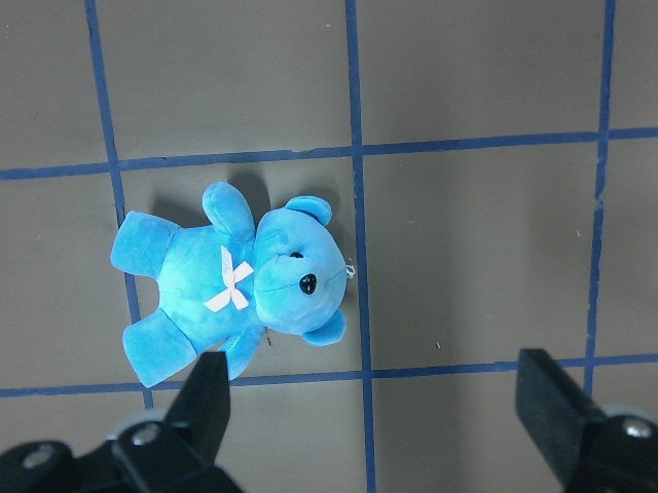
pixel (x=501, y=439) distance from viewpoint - 0.504 metres.
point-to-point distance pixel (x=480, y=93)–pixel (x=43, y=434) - 0.570 metres.
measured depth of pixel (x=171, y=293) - 0.423 metres.
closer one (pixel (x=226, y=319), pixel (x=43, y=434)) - Pixel (x=226, y=319).
